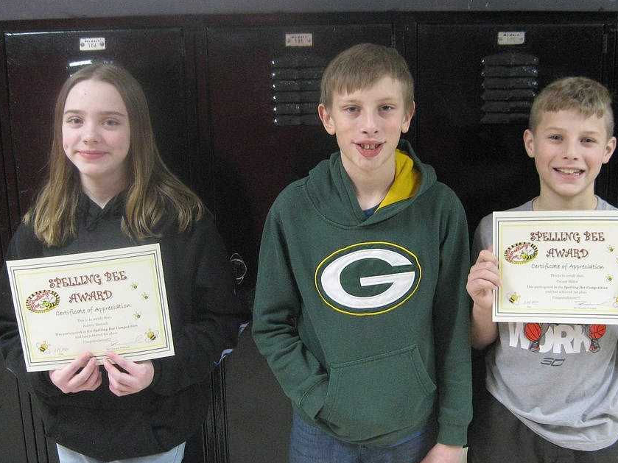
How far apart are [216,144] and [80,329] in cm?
72

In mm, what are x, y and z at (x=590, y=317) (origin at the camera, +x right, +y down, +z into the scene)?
(745, 229, 1233)

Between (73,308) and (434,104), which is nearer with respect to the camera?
(73,308)

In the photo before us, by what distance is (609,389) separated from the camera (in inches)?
50.9

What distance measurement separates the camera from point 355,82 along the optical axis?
1.27 metres

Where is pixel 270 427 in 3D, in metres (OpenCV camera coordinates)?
(-0.14, 0.72, 1.74)

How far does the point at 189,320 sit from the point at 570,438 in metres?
1.11

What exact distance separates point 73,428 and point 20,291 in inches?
16.3

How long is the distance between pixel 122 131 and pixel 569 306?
1.34 m

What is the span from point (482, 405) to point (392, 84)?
987 millimetres

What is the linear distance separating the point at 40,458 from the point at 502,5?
7.41 ft

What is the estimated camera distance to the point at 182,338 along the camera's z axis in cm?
137

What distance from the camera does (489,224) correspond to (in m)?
1.41

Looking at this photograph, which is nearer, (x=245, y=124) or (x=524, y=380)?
(x=524, y=380)

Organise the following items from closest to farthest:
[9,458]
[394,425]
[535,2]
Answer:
[394,425], [535,2], [9,458]

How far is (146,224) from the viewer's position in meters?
1.40

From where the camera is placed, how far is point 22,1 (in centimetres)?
163

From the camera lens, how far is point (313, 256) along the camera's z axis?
4.24ft

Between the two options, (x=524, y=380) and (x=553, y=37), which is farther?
(x=553, y=37)

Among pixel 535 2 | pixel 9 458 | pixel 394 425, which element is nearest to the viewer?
pixel 394 425

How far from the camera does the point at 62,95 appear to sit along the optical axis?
146 cm

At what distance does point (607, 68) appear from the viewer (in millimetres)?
1577

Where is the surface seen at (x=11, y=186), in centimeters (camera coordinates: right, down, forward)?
(-103, -15, 173)
